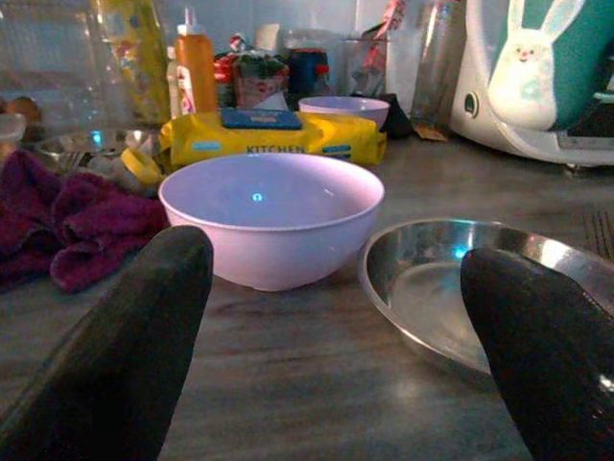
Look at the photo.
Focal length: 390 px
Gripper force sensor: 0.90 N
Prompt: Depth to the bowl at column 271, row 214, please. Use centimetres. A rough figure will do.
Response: 30 cm

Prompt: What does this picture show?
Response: A cluttered counter with bowls, a purple cloth, a yellow packet and bottles, seen between two dark gripper fingers.

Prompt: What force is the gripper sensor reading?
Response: The gripper force sensor reads 0.90 N.

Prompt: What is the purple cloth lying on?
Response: On the countertop

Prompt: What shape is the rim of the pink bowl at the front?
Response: The rim is round.

